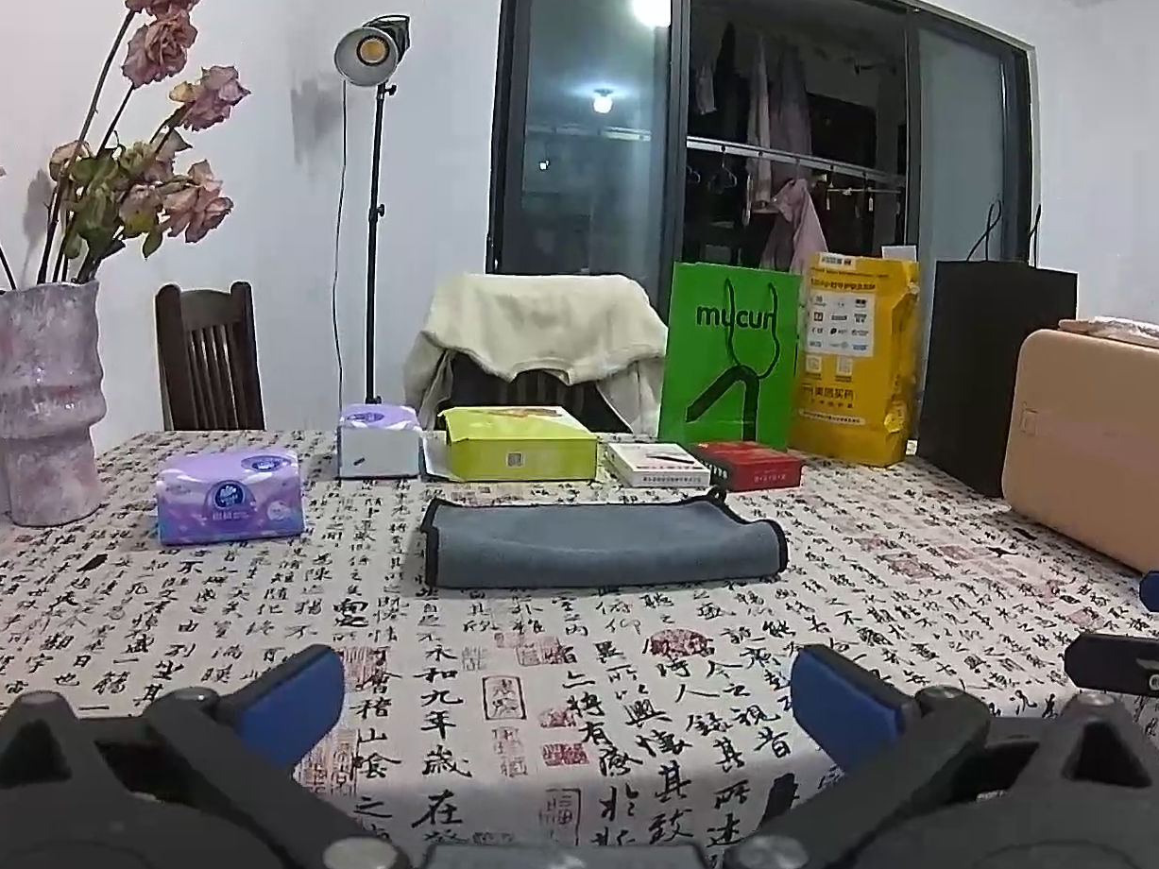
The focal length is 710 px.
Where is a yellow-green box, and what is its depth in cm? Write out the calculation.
Location: (516, 442)
Endpoints: (444, 444), (597, 444)
Size in pixels = 597 - 444 = 153 px
True size: about 17.5 cm
Distance from the camera = focal length * true size / size in pixels = 710 * 17.5 / 153 = 81.2 cm
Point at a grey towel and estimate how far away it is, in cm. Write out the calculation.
Location: (602, 544)
Endpoints: (423, 548), (784, 534)
Size in pixels = sqrt((784 - 423)^2 + (548 - 534)^2) = 361 px
True size: about 28.8 cm
Distance from the camera = focal length * true size / size in pixels = 710 * 28.8 / 361 = 56.6 cm
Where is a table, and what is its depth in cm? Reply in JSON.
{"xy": [100, 650], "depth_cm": 37.8}
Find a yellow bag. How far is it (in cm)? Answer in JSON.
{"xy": [858, 359], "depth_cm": 94.9}
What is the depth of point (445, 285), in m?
1.690
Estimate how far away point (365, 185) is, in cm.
189.9
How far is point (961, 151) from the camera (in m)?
2.418
